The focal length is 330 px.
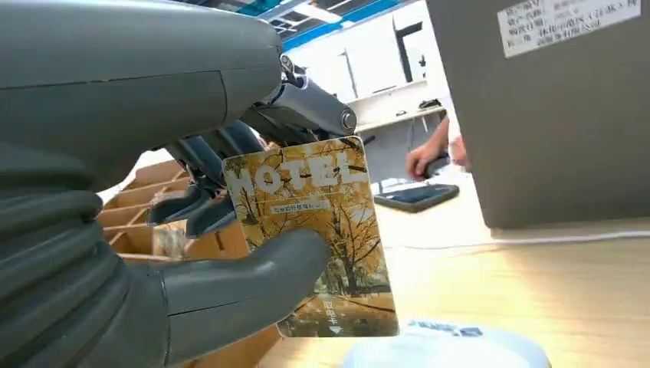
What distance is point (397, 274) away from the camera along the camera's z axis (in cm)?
27.5

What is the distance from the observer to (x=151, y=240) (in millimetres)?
238

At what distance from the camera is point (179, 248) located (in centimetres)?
20.4

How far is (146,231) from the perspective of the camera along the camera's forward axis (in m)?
0.238

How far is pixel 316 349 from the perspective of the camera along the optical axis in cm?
20.7

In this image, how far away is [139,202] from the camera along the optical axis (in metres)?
0.300

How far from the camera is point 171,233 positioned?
0.211 meters
